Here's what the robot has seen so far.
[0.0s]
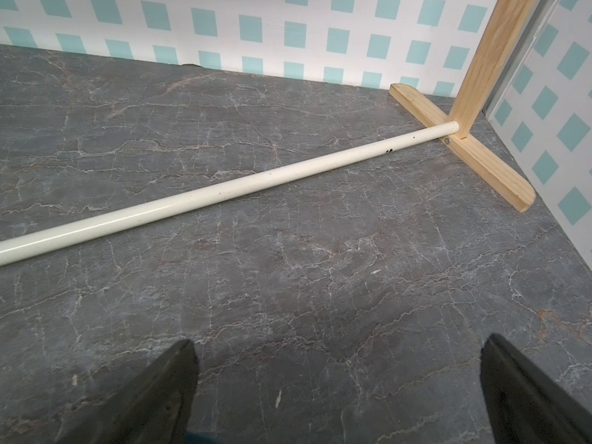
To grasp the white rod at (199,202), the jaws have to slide left.
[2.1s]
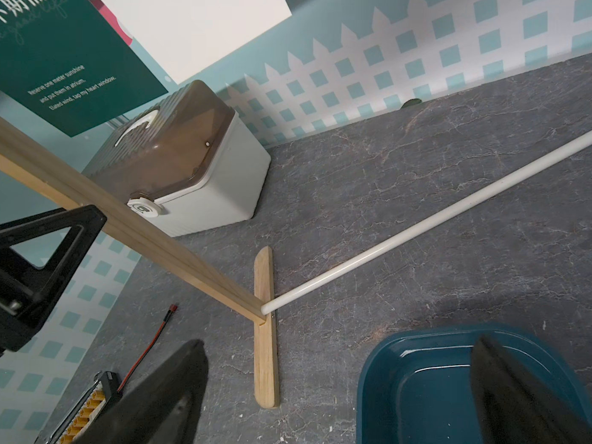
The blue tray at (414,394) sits 239 mm from the gripper's fingertips.
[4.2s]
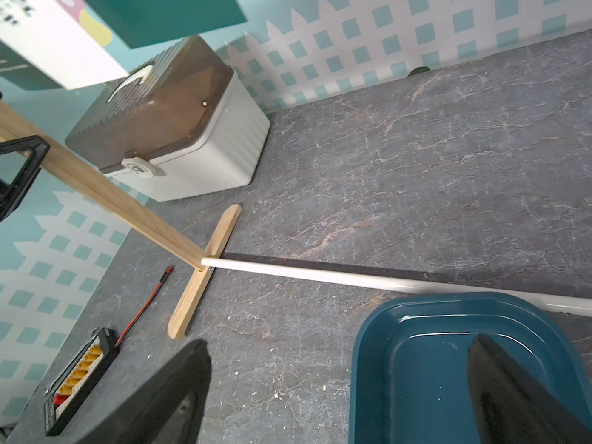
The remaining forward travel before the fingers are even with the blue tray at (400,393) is 107 mm.
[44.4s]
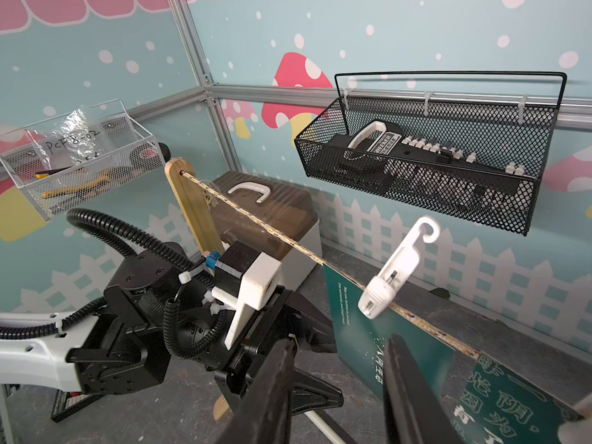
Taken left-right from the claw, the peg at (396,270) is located 30 mm to the right.
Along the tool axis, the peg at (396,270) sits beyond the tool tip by 68 mm.
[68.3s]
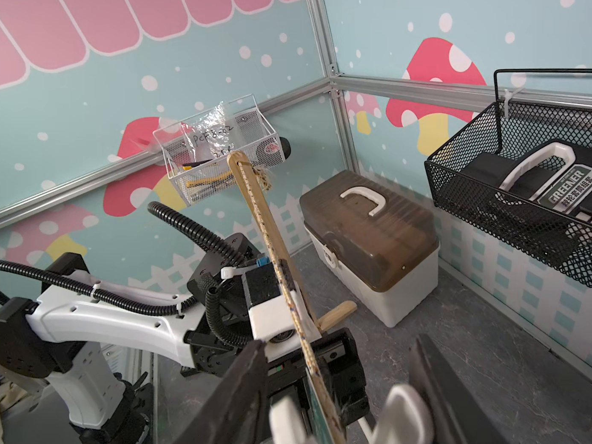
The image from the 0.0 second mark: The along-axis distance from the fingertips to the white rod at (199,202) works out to 145 mm.
